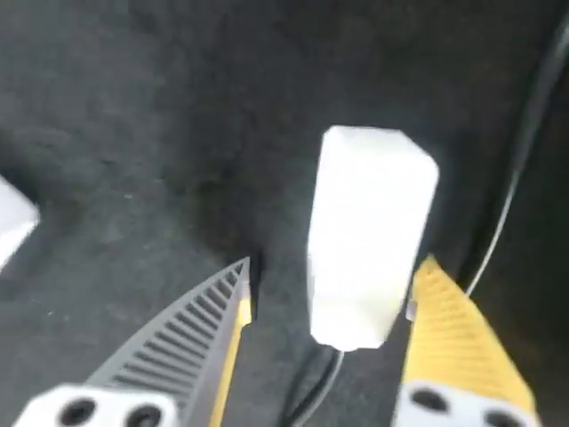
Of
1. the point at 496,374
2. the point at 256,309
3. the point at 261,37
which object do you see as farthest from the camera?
the point at 256,309

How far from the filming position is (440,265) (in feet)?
0.396

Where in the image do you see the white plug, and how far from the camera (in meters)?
(370, 241), 0.089 meters

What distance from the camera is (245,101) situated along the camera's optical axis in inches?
4.14

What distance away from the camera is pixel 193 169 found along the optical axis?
0.369 feet

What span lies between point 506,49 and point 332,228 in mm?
61

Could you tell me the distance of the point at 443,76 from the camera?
0.100 metres

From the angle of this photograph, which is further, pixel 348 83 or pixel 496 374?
pixel 348 83

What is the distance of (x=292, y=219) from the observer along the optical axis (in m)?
0.117

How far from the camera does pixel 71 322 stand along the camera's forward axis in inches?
5.28

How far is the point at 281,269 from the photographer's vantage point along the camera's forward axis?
0.123m

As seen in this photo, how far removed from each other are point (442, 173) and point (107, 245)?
0.099 metres

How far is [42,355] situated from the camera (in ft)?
0.460

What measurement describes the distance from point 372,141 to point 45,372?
0.136 metres

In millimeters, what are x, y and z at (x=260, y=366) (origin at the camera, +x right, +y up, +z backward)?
(-5, -54, -138)

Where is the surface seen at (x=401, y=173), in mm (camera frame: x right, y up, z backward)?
(26, 7, -83)

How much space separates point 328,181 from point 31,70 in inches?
3.20
